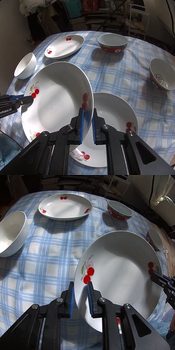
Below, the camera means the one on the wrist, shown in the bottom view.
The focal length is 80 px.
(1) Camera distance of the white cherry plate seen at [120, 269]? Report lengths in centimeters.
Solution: 15.3 centimeters.
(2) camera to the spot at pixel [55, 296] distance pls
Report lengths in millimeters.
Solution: 172 millimeters.
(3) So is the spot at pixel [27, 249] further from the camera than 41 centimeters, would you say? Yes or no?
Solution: No.
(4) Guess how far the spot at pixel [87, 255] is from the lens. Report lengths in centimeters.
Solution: 12.7 centimeters.
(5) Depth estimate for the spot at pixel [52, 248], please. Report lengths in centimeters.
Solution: 19.6 centimeters.
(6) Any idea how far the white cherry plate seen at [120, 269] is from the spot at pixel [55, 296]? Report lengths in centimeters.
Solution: 15.4 centimeters.
